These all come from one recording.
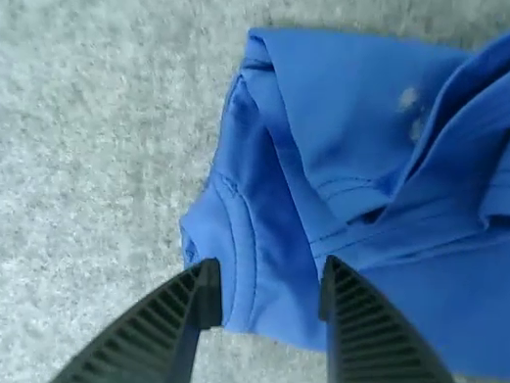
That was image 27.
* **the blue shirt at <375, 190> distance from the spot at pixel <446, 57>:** 2.2 inches
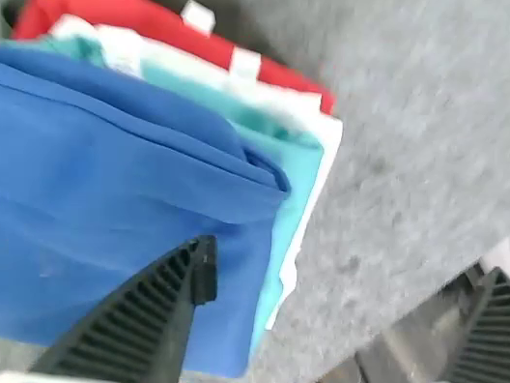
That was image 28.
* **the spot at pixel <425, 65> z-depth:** 11.6 inches
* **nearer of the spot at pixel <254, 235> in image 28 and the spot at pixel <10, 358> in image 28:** the spot at pixel <254, 235> in image 28
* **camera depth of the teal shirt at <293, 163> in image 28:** 7.5 inches
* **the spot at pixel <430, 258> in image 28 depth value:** 12.4 inches
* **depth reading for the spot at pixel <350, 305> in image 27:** 4.3 inches
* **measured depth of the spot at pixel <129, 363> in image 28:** 3.4 inches
